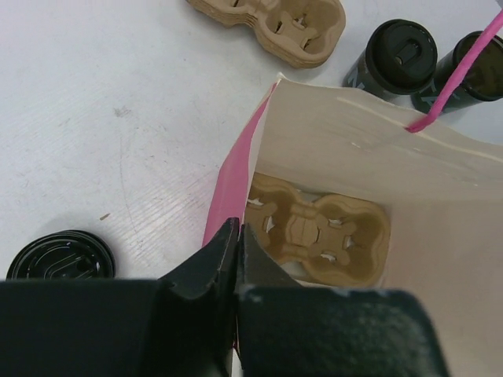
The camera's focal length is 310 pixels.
- Someone named the side of the brown pulp cup carrier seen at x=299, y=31 that the black-lidded coffee cup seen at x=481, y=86 is on and got it right. Which side did they name, left or right?
- Right
- Which way should the black-lidded coffee cup slide to reach the nearer side edge of the photo, left or right?
- Right
- In a top-to-bottom list of what's in the photo, would the black lid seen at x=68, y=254 be placed ahead of the brown pulp cup carrier?
- No
- Should a gripper that must stay clear of the black lid avoid moving right from the brown pulp cup carrier, as seen by the camera?
- No
- From the camera's view, which way would the black lid have to be slid to move it toward the gripper, left or right?
- Right
